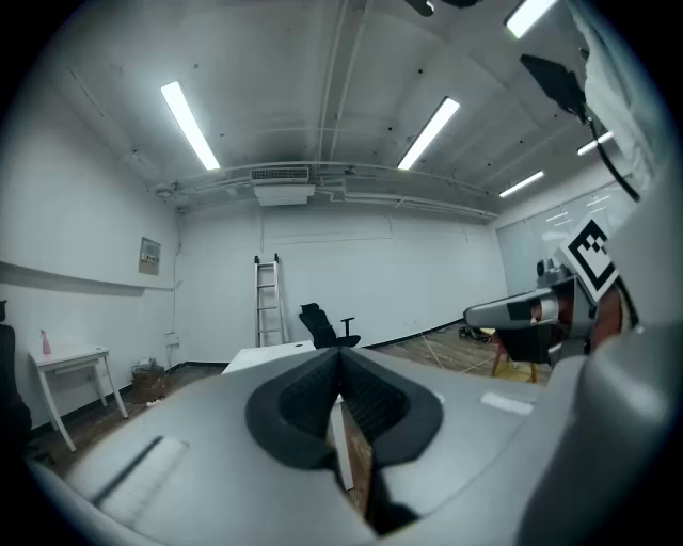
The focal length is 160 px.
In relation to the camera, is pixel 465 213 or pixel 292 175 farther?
pixel 465 213

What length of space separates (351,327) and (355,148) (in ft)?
10.134

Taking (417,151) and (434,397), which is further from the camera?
(417,151)

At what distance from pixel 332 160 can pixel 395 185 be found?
1398 mm

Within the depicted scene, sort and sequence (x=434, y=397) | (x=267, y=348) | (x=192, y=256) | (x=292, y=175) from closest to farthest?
(x=434, y=397)
(x=267, y=348)
(x=292, y=175)
(x=192, y=256)

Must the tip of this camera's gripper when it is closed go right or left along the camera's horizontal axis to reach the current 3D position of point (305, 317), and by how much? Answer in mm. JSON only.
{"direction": "left", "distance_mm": 470}

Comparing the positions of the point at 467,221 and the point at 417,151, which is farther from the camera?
the point at 467,221

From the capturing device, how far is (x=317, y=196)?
2850 millimetres

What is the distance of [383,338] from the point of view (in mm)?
2732

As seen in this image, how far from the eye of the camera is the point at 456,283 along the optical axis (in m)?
3.243

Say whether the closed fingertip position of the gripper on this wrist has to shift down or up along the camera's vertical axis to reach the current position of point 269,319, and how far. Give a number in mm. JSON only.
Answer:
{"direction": "down", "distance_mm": 687}

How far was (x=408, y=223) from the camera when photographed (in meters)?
3.187

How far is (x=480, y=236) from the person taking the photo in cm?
374.9

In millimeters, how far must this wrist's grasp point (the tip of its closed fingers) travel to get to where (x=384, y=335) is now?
2968

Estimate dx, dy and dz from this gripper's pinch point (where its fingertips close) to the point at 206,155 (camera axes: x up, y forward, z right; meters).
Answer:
(1.321, 1.085, -1.417)

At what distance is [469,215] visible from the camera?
3.754 meters

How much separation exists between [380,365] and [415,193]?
3.809 m

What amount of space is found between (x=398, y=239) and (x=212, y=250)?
11.348 feet

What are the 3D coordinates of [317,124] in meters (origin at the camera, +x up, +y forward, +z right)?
(1.944, 1.639, -0.266)

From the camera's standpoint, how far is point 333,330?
2390mm

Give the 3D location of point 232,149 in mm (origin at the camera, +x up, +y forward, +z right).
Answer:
(1787, 1729, -1529)

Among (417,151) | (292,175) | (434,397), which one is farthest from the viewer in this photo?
(292,175)

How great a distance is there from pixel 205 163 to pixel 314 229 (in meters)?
1.883

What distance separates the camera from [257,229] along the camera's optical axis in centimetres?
255.5

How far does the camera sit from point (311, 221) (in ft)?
9.081

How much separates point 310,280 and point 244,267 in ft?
3.643

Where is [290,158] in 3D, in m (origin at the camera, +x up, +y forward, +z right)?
(1.838, 2.193, -0.752)
